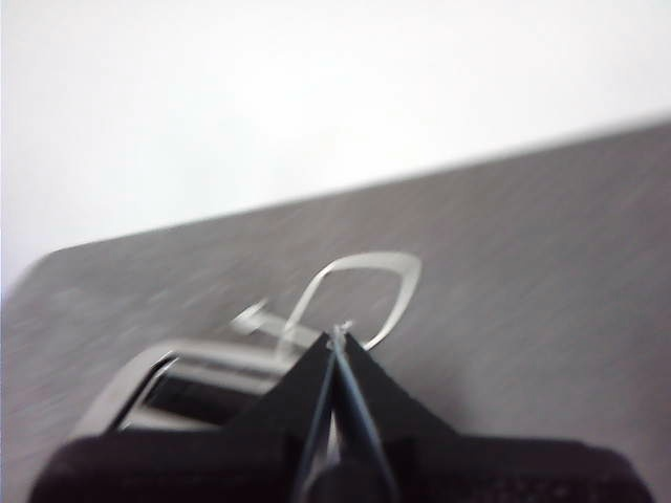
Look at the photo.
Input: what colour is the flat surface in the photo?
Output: it's a brownish grey.
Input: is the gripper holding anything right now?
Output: i can't tell for sure, since the dark fingers look closed together and nothing is clearly held between them.
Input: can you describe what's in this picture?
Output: it's a blurry, tilted view of a pale rounded object with dark slots and a thin white loop beside it on a grey surface, with dark gripper fingers in front and a bright white background.
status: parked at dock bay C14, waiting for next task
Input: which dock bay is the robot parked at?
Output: it's parked at dock bay C14.
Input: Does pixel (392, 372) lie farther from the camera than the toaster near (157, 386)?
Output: yes
